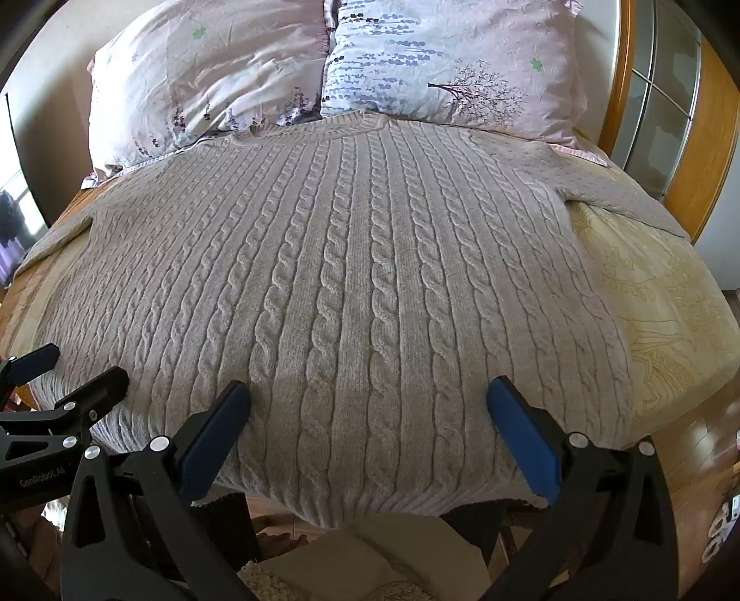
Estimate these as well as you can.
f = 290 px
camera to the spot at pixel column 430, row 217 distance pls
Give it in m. 0.199 metres
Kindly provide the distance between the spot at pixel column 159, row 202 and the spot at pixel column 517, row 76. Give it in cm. 49.5 centimetres
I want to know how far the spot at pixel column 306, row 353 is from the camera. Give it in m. 0.130 metres
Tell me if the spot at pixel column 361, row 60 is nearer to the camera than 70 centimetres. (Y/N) Y
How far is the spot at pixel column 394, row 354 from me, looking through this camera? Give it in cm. 13.1 centimetres
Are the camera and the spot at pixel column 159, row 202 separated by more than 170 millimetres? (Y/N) Y
